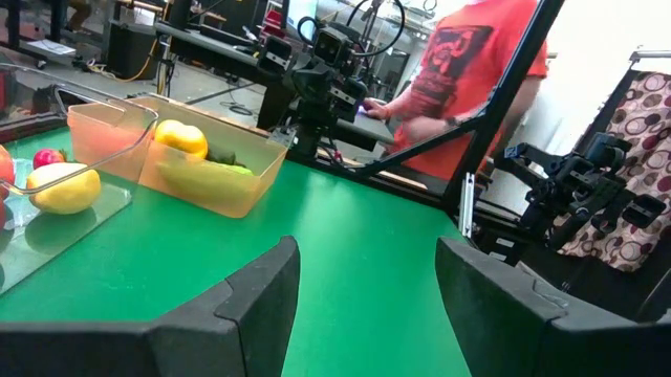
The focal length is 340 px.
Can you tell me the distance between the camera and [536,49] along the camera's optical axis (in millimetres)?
678

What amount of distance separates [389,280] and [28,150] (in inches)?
19.64

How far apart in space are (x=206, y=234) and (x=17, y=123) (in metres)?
0.32

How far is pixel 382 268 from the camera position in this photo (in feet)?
1.55

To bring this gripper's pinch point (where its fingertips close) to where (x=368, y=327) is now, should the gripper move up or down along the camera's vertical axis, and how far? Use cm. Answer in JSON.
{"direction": "down", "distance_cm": 12.3}

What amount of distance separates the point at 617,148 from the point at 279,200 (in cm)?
66.6

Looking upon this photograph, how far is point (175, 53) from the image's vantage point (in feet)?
3.34

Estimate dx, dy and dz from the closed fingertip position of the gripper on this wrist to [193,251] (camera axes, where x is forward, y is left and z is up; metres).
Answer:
(0.257, 0.167, -0.046)

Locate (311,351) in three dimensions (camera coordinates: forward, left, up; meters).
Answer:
(0.302, 0.024, -0.142)

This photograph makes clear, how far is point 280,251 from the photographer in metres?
0.09

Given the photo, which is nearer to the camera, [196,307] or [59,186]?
[196,307]

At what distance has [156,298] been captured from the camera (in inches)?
11.53

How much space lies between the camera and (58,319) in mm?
245

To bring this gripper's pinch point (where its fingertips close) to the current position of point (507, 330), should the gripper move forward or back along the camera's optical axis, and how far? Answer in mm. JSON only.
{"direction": "back", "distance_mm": 42}

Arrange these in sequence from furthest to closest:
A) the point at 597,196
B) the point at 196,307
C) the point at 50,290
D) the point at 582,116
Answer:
the point at 582,116
the point at 597,196
the point at 50,290
the point at 196,307

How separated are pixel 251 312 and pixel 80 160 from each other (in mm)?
486

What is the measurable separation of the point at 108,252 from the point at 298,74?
342mm

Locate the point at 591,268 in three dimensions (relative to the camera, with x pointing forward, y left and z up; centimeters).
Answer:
(259.8, -196.0, -59.5)

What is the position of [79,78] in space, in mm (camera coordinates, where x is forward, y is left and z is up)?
(3398, 2625, 1154)

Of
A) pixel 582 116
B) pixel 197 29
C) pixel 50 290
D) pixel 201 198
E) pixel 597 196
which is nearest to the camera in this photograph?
pixel 50 290

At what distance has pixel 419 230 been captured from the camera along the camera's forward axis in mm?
645

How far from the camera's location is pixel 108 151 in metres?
0.42

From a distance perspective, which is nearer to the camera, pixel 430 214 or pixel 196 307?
pixel 196 307

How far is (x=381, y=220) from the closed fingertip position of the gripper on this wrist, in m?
0.53

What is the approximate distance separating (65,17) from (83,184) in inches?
190.82

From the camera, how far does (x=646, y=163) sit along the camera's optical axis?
2.34 meters

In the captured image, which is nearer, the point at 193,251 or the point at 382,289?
the point at 193,251
